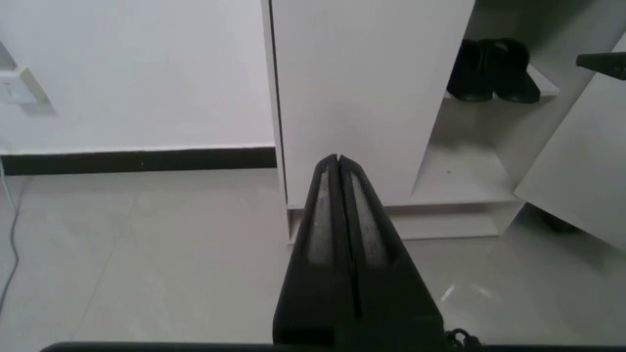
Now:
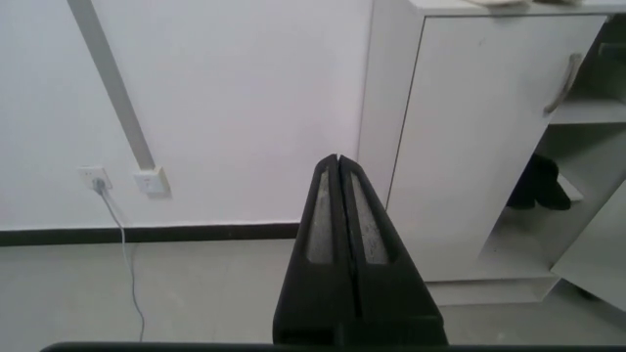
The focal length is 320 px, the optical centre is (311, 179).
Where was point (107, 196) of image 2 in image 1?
out of view
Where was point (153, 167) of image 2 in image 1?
[13, 67]
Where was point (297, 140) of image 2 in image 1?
[193, 26]
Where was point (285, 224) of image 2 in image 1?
[205, 150]
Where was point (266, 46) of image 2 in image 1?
out of view
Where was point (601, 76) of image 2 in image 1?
out of view
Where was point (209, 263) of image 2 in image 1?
[112, 198]
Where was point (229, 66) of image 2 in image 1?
out of view
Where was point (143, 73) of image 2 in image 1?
out of view
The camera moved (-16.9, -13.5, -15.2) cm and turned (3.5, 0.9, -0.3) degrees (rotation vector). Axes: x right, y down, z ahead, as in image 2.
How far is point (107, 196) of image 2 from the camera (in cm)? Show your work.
Match in image 1: out of view, so can't triangulate
Depth by eye ~ 73.5 cm
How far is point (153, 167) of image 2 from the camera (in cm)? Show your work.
Match in image 1: (13, 67)
Lens distortion: small
Corrected for the turn = (13, 67) rotated by (-3.5, -0.9, 0.3) degrees = (10, 85)
Disparity in x = 10 - 153 = -143 px
Pixels from centre = 10 - 311 = -301 px
Depth = (focal length * move right - pixels from centre * move ahead) / disparity = (320 * (-16.9) - (-301) * (-15.2)) / (-143) = (-5408 - 4575.2) / (-143) = -9983.2 / (-143) = 69.8 cm
